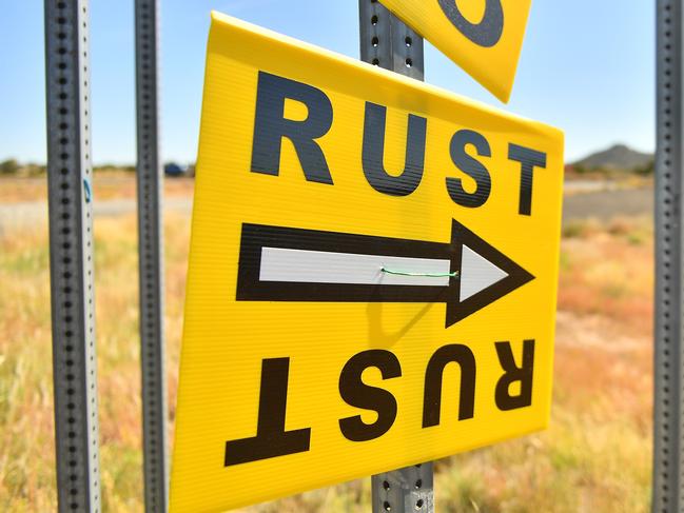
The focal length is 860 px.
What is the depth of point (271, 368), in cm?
89.1
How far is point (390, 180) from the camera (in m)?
0.967
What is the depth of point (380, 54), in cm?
100.4
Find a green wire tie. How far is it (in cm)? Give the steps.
Location: (421, 274)
Endpoints: (380, 270), (457, 275)
Size in pixels = √((457 − 380)² + (275 − 270)²) = 77 px
Physical size ≈ 9.0 cm
Depth = focal length × physical size ÷ size in pixels = 860 × 9.0 ÷ 77 = 100.5 cm
